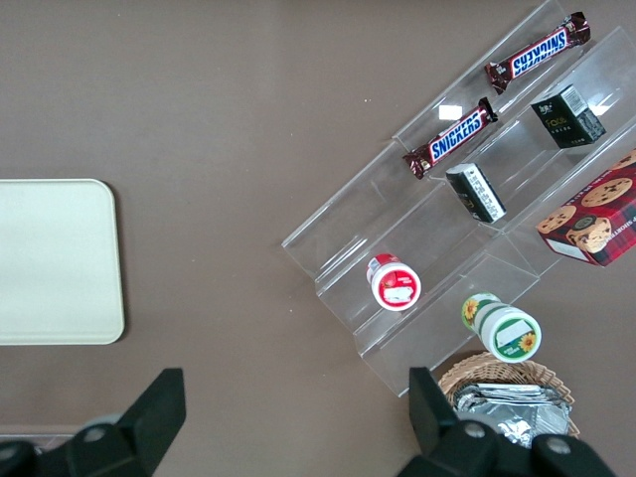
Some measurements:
Query: distance the surface at (477, 233) and the surface at (351, 156)
Use centimetres. Digits only.
Result: 22.2
Query: How far away from the viewer does the surface at (117, 224) sit, in centimetres? Digits only.
Result: 59.4
Query: Find the real distance, not the image one, between the surface at (117, 224) and the surface at (521, 291). Use centimetres. Digits only.
Result: 57.3
